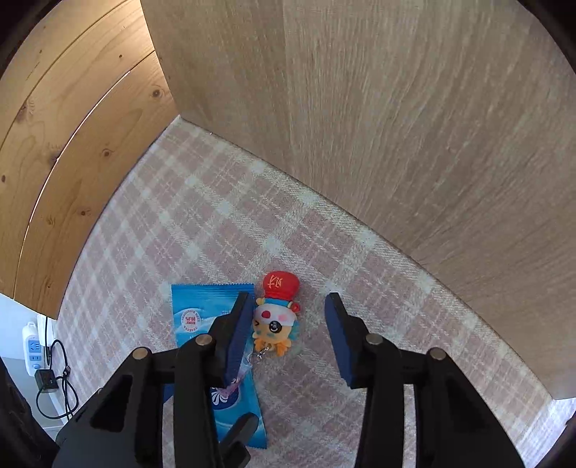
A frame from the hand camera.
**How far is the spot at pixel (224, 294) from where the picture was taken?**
about 128 mm

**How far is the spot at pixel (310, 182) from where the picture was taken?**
about 133 mm

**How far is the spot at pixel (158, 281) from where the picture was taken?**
about 146 mm

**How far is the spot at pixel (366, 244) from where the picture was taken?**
about 124 mm

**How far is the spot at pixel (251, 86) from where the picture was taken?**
about 96 mm

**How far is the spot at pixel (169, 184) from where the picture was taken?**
about 172 mm

